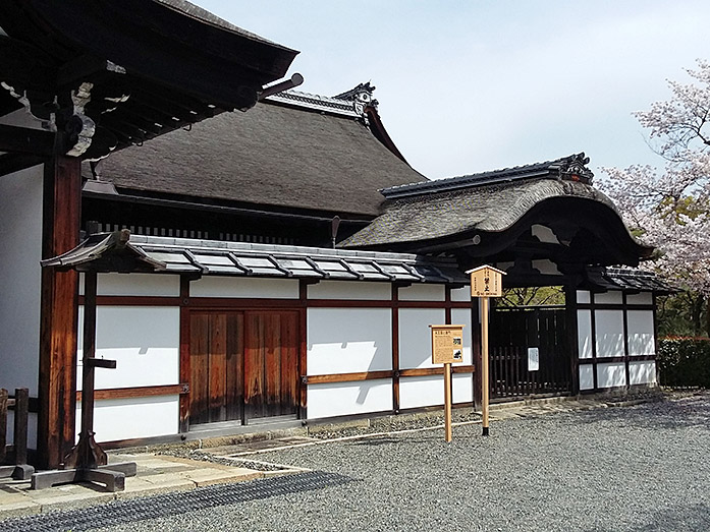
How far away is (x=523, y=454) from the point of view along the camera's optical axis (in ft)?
26.2

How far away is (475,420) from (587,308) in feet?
12.5

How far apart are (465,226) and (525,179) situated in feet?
5.13

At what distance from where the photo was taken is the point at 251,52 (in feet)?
20.4

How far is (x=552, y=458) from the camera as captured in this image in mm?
7699

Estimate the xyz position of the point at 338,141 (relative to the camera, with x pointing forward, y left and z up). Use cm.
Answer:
(1515, 31, 236)

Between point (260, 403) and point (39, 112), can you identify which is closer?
point (39, 112)

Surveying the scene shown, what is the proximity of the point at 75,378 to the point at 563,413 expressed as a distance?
7.73 meters

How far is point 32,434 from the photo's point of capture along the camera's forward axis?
6434 mm

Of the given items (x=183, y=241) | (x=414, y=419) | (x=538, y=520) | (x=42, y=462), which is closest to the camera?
(x=538, y=520)

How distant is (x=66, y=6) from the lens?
545cm

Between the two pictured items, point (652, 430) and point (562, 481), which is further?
point (652, 430)

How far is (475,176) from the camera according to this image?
12102 mm

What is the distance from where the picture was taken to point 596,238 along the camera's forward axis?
12617 mm

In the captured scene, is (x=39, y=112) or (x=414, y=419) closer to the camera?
(x=39, y=112)

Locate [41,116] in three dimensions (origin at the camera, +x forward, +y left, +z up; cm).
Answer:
(625, 246, 118)

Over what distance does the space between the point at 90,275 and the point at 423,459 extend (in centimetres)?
362

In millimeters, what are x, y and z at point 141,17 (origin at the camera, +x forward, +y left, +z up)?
(5676, 1524, 1771)

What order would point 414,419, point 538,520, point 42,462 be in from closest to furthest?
point 538,520 < point 42,462 < point 414,419

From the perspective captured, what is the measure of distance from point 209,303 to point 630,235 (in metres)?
6.90

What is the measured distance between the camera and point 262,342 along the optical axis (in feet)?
30.1

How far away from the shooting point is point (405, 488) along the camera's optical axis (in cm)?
621

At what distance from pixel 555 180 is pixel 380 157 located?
15.7 ft
